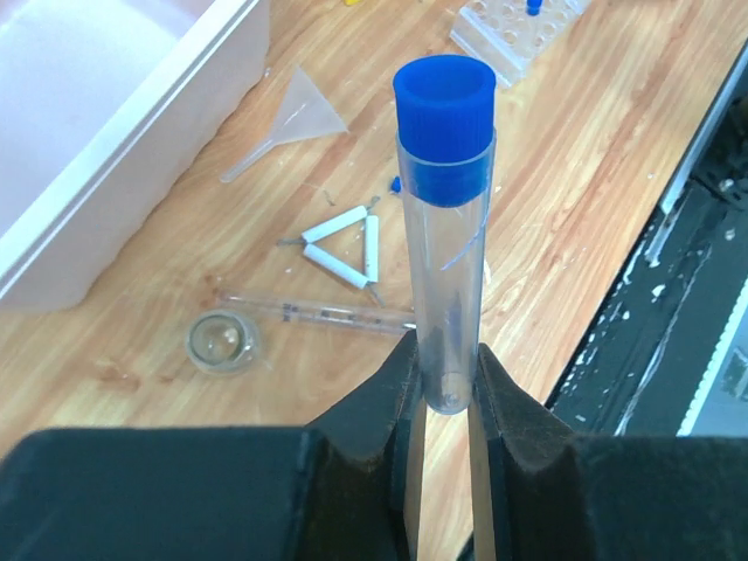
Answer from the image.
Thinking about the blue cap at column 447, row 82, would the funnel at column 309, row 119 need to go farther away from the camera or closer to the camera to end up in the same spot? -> Closer
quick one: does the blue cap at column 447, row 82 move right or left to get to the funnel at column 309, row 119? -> Left
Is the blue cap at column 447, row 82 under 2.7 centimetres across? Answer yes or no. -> Yes
